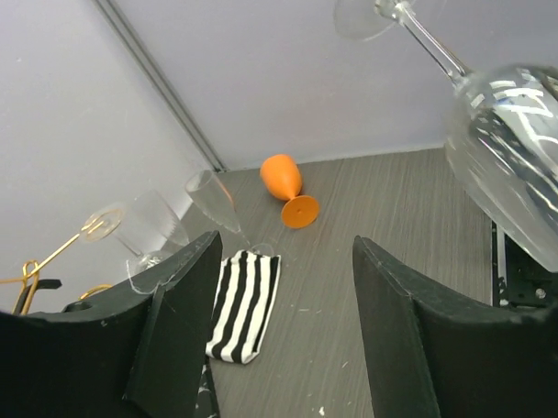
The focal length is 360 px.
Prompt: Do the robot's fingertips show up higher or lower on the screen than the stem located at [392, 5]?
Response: lower

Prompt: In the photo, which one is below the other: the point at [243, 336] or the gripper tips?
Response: the point at [243, 336]

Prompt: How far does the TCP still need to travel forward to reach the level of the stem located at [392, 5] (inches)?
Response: 5.5 in

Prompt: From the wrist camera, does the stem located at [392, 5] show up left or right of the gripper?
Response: right

